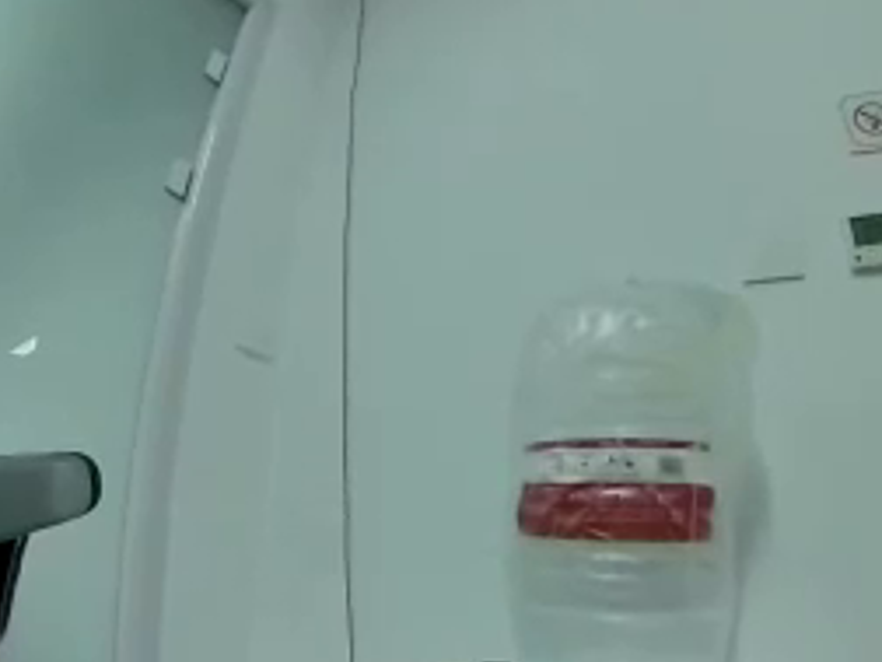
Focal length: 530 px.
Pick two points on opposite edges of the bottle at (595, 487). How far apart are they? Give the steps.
Real span ≈ 24.0 cm
Edge pixels: (515, 482), (738, 496)
Span in pixels = sqrt((738 - 515)^2 + (496 - 482)^2) = 223 px
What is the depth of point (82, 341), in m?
0.840
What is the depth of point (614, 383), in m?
0.529
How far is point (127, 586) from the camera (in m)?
0.837
